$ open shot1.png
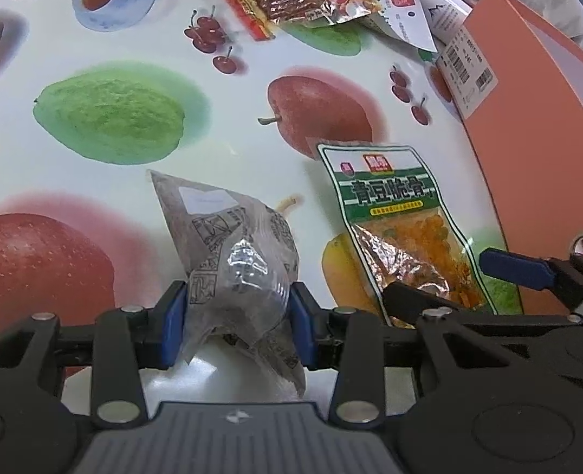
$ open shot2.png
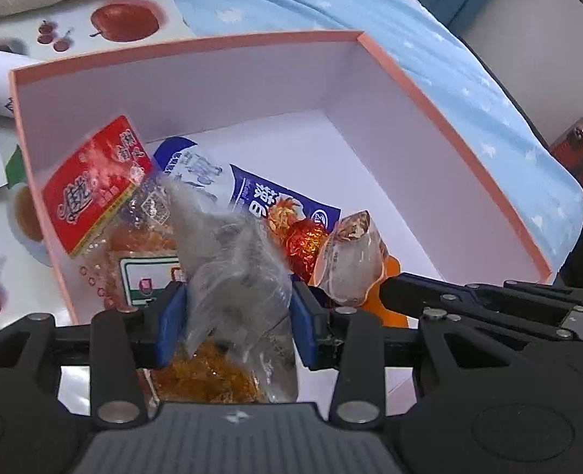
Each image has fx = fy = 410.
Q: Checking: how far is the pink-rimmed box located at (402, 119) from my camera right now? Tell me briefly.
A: Roughly 38.1 cm.
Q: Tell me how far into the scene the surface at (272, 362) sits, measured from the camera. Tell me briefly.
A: Looks like 13.6 cm.
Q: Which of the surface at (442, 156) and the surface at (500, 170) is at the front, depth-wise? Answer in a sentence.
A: It looks like the surface at (442, 156) is nearer.
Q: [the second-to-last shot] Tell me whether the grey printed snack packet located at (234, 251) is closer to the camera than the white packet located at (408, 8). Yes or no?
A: yes
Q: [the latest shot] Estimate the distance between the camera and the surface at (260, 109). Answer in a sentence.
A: It's 40.2 cm away.
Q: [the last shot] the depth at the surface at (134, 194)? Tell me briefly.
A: Roughly 26.3 cm.
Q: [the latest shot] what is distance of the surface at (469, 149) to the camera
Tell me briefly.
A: Maybe 33.5 cm.
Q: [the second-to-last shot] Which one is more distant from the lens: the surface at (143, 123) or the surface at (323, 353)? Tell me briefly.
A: Looks like the surface at (143, 123).
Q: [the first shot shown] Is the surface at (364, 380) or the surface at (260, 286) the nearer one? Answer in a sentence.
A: The surface at (364, 380) is the nearer one.
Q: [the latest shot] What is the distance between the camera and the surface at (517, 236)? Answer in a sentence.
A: That's 32.2 cm.
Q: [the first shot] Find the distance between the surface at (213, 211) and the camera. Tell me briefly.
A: About 14.4 cm from the camera.
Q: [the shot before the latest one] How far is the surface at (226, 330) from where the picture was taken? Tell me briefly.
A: Somewhere near 14.0 cm.
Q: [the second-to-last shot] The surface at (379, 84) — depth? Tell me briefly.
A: 33.0 cm, roughly.
